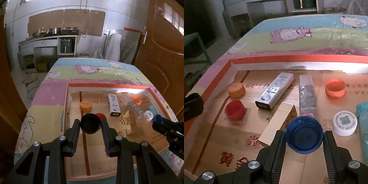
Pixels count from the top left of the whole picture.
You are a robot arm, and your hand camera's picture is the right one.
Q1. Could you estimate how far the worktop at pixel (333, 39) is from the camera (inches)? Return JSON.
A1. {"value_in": 13.1}

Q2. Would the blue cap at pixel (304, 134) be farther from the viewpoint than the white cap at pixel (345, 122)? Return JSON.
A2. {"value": false}

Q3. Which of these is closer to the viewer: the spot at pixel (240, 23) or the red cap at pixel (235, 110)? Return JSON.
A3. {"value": "red cap at pixel (235, 110)"}

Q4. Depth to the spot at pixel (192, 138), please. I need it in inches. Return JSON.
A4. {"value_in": 8.7}

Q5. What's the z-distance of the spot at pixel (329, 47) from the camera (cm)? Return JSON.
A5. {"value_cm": 31.1}

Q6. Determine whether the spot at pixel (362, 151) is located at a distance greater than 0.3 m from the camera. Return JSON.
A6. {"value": false}

